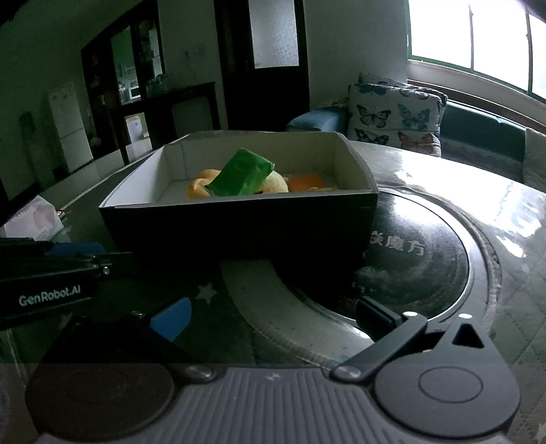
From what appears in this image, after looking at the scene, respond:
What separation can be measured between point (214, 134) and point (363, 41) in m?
1.545

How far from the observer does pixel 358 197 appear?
0.209m

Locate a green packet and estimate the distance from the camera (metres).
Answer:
[241, 178], 0.234 metres

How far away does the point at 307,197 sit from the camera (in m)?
0.208

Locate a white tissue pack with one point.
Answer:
[34, 218]

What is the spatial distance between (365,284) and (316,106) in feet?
6.450

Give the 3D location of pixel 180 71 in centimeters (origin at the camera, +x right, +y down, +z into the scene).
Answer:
(-98.4, -177.3, 216.1)

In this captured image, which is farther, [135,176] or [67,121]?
[67,121]

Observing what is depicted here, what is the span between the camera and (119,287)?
237mm

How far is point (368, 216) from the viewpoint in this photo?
221mm

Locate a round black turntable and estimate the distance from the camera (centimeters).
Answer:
[420, 259], 24.0 centimeters

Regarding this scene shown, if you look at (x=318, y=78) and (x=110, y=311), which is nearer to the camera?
(x=110, y=311)

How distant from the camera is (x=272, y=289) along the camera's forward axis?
22.8 cm

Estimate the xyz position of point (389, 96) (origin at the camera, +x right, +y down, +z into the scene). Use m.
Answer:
(0.708, -0.862, 1.259)

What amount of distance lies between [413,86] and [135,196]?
5.669 feet

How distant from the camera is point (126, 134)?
139.47 inches

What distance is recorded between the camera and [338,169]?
1.179ft

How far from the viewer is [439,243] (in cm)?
25.8

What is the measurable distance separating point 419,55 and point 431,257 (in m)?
2.537
